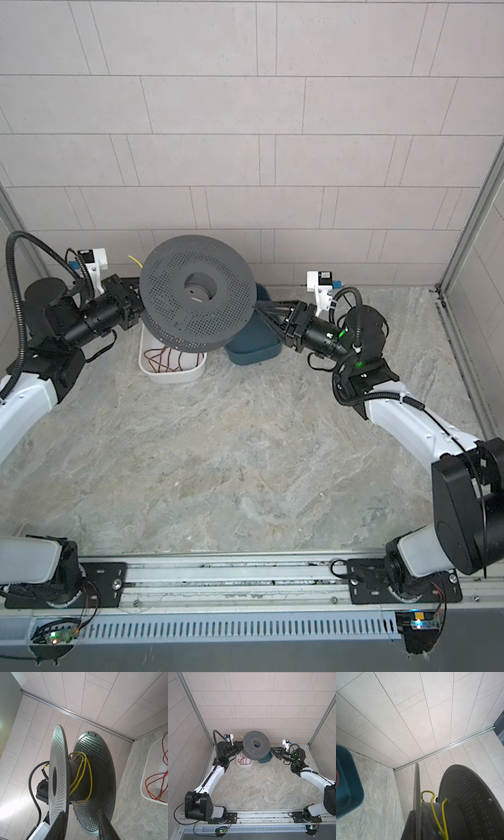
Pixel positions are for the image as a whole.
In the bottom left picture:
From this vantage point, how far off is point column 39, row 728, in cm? about 76.0 centimetres
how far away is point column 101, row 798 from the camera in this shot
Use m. about 0.145 metres
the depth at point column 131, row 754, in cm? about 69.8 centimetres
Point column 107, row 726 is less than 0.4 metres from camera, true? no
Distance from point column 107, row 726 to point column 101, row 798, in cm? about 70.8 centimetres
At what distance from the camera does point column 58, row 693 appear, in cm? about 63.9 centimetres
